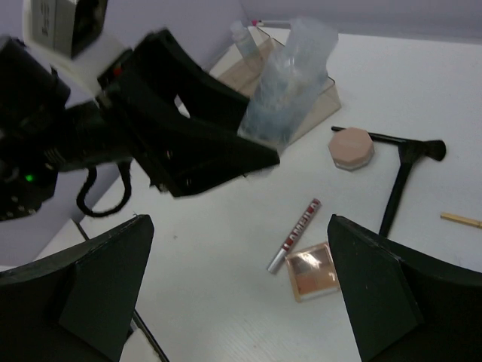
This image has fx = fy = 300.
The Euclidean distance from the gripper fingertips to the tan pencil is 0.348 meters.
